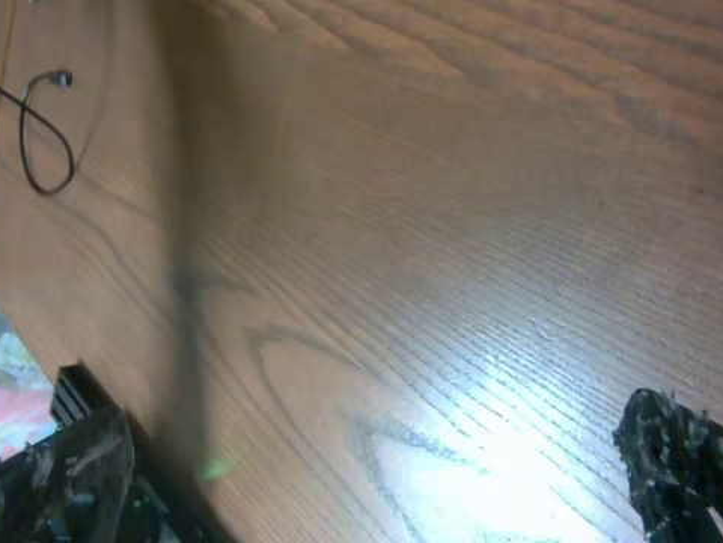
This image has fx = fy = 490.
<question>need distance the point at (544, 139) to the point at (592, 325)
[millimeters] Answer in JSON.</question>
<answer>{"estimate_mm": 93}</answer>
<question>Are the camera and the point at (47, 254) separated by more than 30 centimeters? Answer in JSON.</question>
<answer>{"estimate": true}</answer>
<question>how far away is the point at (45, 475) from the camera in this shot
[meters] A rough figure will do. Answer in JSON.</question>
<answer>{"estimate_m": 0.07}</answer>
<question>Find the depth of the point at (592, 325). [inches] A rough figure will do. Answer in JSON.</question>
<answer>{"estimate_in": 9}</answer>
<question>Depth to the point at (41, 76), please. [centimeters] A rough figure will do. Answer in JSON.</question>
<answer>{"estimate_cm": 59}</answer>
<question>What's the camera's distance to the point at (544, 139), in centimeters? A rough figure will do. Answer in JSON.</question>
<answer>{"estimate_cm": 24}</answer>
